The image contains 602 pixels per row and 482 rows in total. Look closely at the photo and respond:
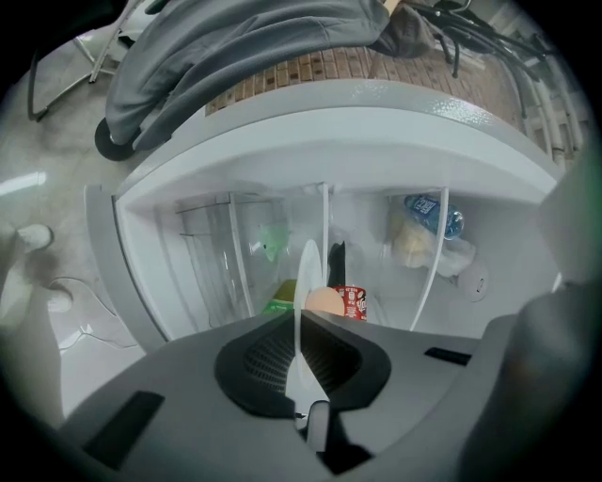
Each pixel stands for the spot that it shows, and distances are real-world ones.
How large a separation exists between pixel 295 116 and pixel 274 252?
1.122ft

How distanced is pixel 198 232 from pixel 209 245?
1.41 inches

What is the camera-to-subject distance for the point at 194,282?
0.982 ft

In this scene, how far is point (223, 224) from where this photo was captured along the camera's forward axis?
0.25 metres

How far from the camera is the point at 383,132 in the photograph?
55 millimetres

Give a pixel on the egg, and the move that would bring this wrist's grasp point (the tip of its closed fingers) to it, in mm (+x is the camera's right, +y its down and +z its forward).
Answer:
(324, 301), offset (17, 6, 21)

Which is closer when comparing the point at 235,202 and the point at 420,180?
the point at 420,180

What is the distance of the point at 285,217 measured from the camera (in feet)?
1.67

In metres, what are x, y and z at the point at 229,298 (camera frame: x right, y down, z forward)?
(-0.163, 0.137, 0.302)

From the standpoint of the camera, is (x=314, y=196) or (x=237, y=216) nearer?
(x=237, y=216)

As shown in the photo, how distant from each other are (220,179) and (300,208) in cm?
38.5

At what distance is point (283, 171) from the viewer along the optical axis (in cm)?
13.0

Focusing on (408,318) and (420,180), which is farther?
(408,318)

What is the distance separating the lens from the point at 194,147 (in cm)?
7.8

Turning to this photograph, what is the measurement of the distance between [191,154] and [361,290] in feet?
1.25

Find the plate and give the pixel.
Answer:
(307, 283)

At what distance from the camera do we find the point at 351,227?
1.572 ft

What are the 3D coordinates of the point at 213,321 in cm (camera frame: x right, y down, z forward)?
(-24.0, 22.7, 33.3)

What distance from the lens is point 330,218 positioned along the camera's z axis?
487mm
